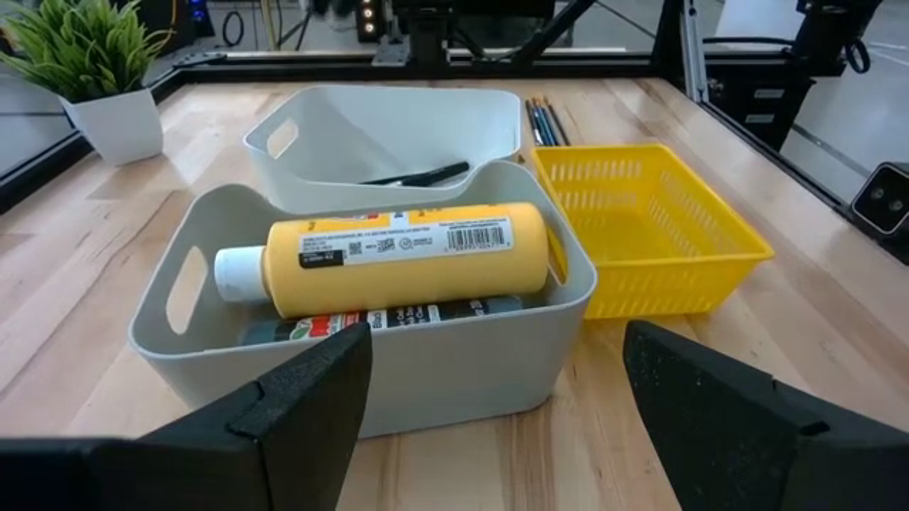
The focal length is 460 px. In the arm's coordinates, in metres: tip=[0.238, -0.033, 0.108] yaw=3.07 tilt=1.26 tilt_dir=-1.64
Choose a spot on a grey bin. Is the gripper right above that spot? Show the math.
Grey bin: at (213, 304)
Spot straight below the gripper: below the picture
Gap right in the picture ≈ -0.137 m
Gap up in the picture ≈ 0.098 m
Picture right, in the arm's axes = (cos(yaw), sin(yaw)) = (cos(3.07), sin(3.07)) = (-0.997, 0.072)
Picture up, in the arm's axes = (-sin(yaw), cos(yaw)) = (-0.072, -0.997)
Move = gap right × picture right + gap up × picture up = -0.137 × (-0.997, 0.072) + 0.098 × (-0.072, -0.997) = (0.130, -0.108) m
Target = tip + move = (0.238, -0.033) + (0.130, -0.108) = (0.368, -0.141) m
Length of the move = √(0.130² + (-0.108)²) = 0.169 m
Lined up (within 0.02 m)? 0.169 ≥ 0.02, so no
